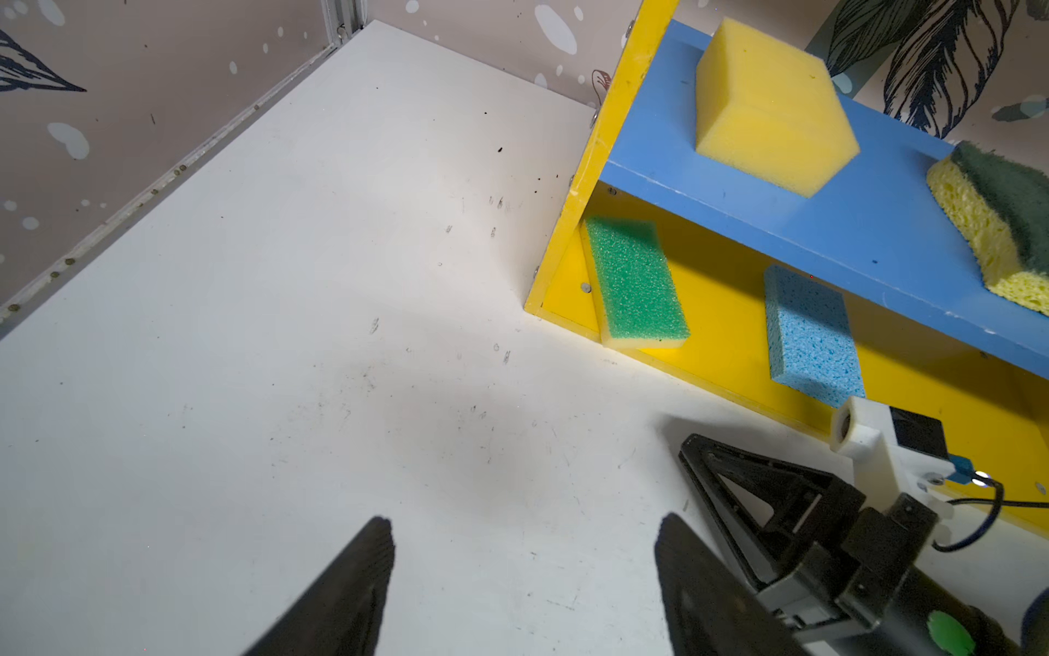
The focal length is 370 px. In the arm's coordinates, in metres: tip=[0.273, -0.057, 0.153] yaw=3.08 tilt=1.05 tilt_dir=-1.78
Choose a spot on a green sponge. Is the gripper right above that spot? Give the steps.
Green sponge: at (634, 279)
Spot straight below the gripper: (463, 551)
Error right in the image ≈ 0.120 m
Error up in the image ≈ 0.181 m
Image right, in the arm's axes = (cos(yaw), sin(yaw)) = (cos(3.08), sin(3.08)) = (-0.998, 0.062)
Image up, in the arm's axes = (-sin(yaw), cos(yaw)) = (-0.062, -0.998)
Move = error right × image right + error up × image up = 0.120 × (-0.998, 0.062) + 0.181 × (-0.062, -0.998) = (-0.131, -0.173) m
Target = tip + move = (0.273, -0.057) + (-0.131, -0.173) = (0.142, -0.230) m
Distance to move = √((-0.131)² + (-0.173)²) = 0.217 m
Lined up (within 0.02 m)? 0.217 ≥ 0.02, so no
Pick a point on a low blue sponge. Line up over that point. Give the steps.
Low blue sponge: at (810, 329)
Spot straight below the gripper: (463, 551)
Error right in the image ≈ 0.291 m
Error up in the image ≈ 0.160 m
Image right, in the arm's axes = (cos(yaw), sin(yaw)) = (cos(3.08), sin(3.08)) = (-0.998, 0.062)
Image up, in the arm's axes = (-sin(yaw), cos(yaw)) = (-0.062, -0.998)
Move = error right × image right + error up × image up = 0.291 × (-0.998, 0.062) + 0.160 × (-0.062, -0.998) = (-0.300, -0.142) m
Target = tip + move = (0.273, -0.057) + (-0.300, -0.142) = (-0.027, -0.199) m
Distance to move = √((-0.300)² + (-0.142)²) = 0.332 m
Lined up before moving (within 0.02 m)? 0.332 ≥ 0.02, so no
